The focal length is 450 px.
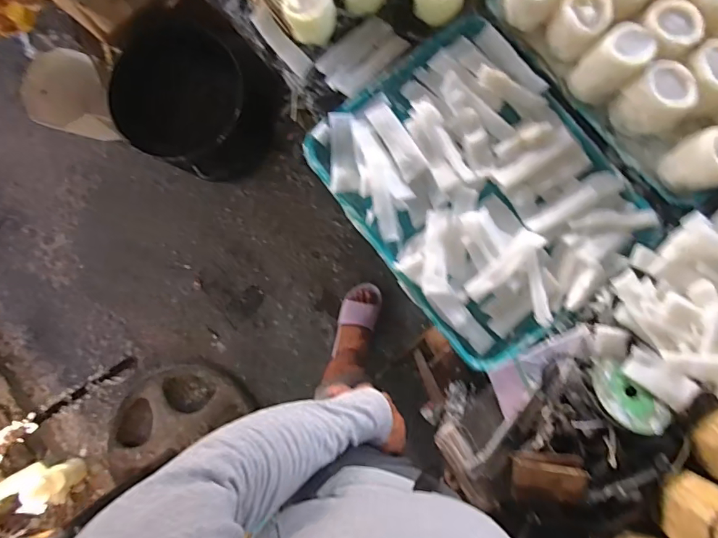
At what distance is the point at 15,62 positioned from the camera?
1.357 metres

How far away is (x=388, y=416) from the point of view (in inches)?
22.80

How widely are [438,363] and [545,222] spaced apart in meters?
0.523

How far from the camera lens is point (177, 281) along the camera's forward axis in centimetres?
134.7

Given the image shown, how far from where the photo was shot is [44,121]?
1.214 m

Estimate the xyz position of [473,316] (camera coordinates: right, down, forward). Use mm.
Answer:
(164, 66, 656)

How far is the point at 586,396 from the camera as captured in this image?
0.565 metres

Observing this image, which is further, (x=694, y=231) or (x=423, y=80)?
(x=423, y=80)

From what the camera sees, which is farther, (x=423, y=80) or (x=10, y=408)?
(x=10, y=408)

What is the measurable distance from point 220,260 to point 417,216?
0.848 meters

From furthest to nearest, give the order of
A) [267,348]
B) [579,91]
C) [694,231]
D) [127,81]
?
[267,348] → [127,81] → [579,91] → [694,231]

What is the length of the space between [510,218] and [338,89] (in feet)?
1.056

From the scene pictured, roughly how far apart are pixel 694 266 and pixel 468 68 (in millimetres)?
403

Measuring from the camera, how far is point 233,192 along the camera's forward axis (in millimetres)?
1335

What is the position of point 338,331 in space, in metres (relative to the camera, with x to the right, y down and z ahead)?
(-0.059, 0.177, 1.315)

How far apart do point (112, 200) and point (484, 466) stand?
1.271m

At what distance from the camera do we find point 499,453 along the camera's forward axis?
597 mm

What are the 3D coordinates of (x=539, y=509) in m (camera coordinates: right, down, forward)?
(0.228, 0.303, 0.594)

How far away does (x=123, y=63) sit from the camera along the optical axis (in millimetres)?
1024

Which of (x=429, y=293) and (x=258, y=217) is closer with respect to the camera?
(x=429, y=293)

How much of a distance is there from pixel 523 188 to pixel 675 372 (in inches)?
11.68

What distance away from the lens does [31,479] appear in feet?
3.898

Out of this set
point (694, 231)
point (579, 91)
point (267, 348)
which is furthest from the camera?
point (267, 348)
